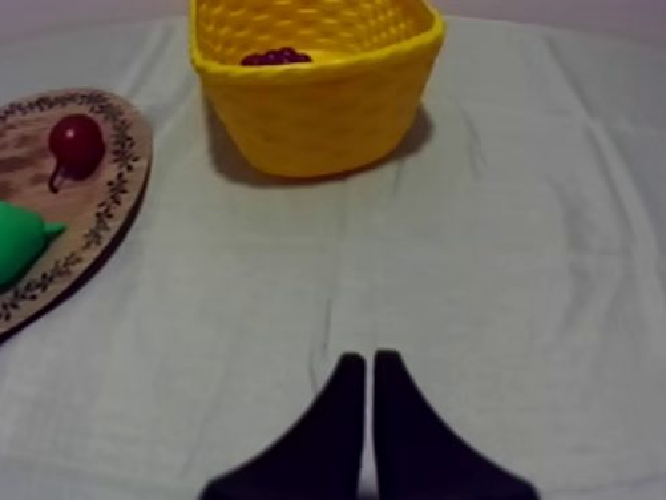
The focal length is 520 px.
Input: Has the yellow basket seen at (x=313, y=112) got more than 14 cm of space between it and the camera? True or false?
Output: true
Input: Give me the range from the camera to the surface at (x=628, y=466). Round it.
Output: 23 cm
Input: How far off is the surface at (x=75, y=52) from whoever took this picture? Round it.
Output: 54 cm
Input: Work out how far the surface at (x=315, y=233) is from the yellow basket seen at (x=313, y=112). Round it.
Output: 8 cm
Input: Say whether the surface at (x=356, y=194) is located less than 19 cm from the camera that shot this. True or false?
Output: false
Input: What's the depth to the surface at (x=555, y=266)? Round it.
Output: 32 cm
